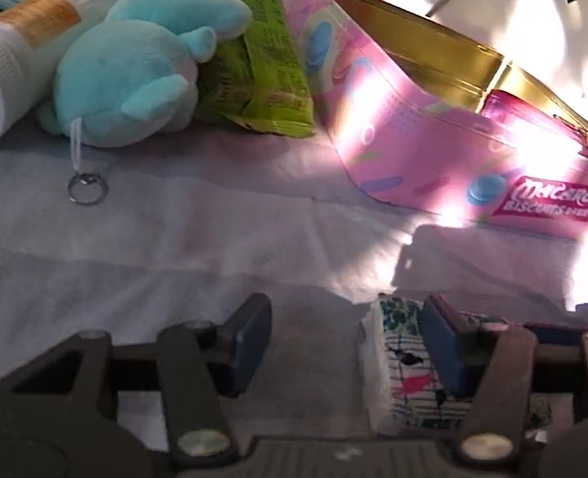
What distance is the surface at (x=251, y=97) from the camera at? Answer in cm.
Depth: 26.5 centimetres.
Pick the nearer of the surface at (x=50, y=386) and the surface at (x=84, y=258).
The surface at (x=50, y=386) is the nearer one.
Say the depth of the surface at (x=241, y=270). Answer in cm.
The surface at (x=241, y=270) sits about 19.7 centimetres away.
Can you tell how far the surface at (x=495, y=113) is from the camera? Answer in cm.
Looks like 34.0 centimetres.
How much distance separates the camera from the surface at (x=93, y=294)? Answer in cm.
That's 16.1 centimetres.
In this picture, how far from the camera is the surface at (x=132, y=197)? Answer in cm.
About 20.4 centimetres.
